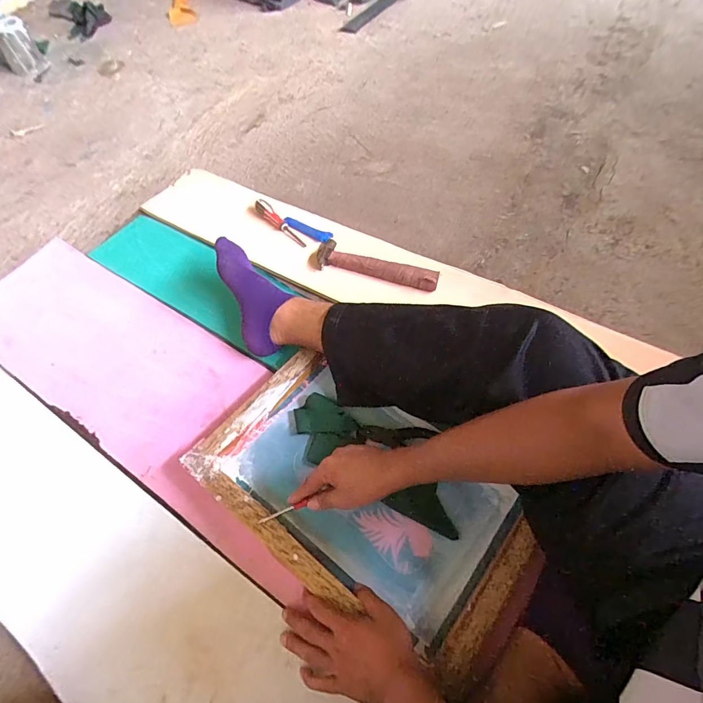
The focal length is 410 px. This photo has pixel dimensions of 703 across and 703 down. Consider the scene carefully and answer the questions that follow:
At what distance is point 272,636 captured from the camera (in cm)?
54.0

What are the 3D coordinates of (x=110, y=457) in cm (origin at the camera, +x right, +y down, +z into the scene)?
(-39.1, 17.2, 65.9)

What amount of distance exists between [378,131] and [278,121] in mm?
275

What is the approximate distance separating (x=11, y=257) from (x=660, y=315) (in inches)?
52.82

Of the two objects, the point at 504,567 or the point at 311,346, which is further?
the point at 311,346

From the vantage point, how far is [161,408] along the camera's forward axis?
2.332ft

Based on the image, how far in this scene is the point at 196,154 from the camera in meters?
1.041

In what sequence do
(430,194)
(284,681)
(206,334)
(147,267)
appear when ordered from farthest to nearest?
(430,194), (147,267), (206,334), (284,681)

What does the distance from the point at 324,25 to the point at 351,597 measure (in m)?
1.533

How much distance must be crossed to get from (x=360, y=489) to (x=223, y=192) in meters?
0.791

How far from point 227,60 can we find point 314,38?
0.276 meters

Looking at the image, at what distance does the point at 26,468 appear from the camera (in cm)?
65.5

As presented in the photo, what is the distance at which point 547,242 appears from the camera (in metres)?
0.865

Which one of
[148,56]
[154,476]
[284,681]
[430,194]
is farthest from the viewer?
[148,56]

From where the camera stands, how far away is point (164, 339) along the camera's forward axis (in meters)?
0.777

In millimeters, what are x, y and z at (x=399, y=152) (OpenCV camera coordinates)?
(122, -510, 1036)

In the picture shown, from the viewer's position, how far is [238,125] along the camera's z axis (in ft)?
3.605

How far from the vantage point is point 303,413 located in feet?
2.251

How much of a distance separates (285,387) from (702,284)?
2.667ft

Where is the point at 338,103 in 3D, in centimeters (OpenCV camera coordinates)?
(-3.7, -68.9, 112.7)

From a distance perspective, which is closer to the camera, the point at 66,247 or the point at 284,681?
the point at 284,681

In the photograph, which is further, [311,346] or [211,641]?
[311,346]

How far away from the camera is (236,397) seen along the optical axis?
28.05 inches
